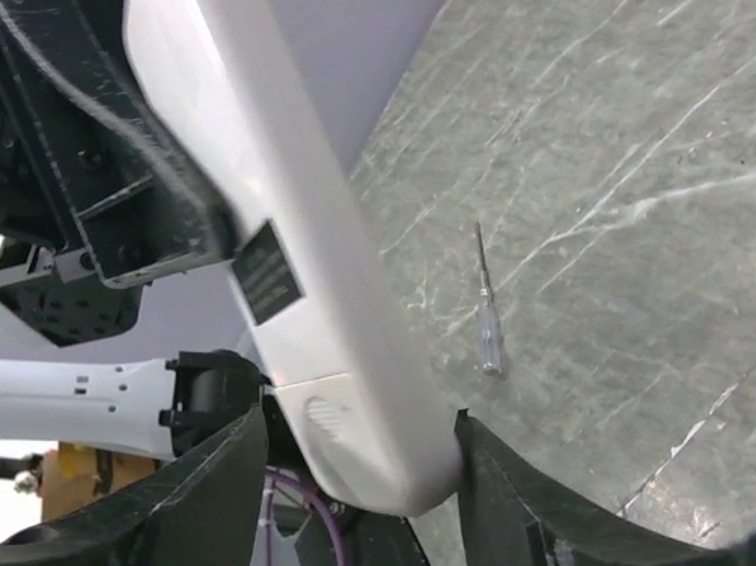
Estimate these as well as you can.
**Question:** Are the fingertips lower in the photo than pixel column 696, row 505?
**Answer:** no

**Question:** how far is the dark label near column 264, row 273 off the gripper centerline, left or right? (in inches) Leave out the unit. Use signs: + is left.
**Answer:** 0.8

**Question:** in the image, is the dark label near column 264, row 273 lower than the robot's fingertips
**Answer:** no

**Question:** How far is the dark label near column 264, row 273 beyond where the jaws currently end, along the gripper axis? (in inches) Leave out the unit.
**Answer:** 0.5

